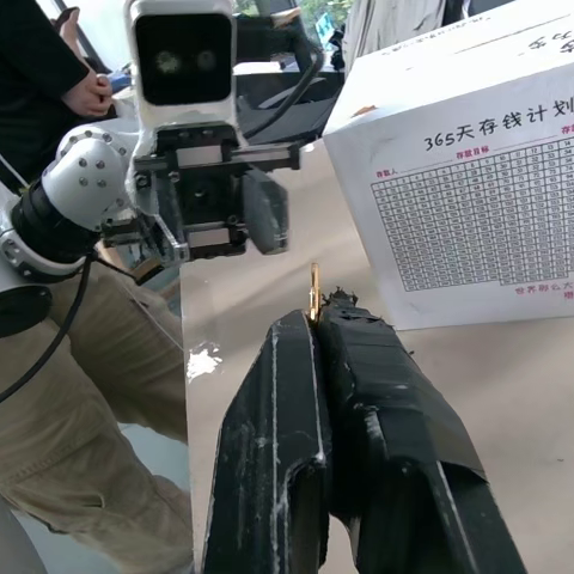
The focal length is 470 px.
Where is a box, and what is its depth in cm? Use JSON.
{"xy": [492, 164], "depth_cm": 20.9}
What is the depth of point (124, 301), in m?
0.71
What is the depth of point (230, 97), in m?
0.22
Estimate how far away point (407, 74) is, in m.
0.24
